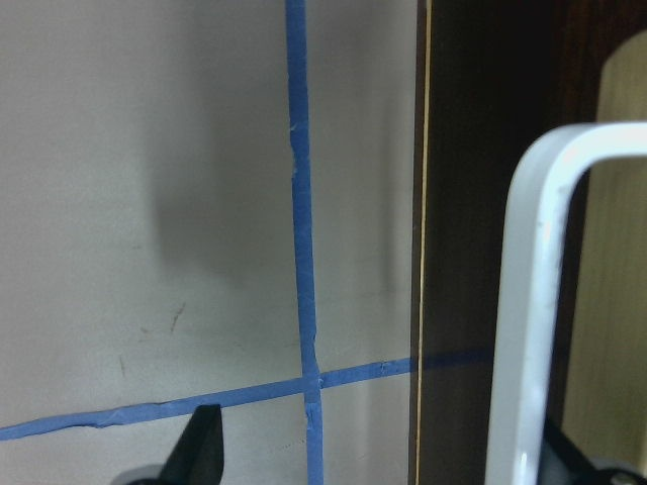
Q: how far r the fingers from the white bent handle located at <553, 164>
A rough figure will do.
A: About 4 inches
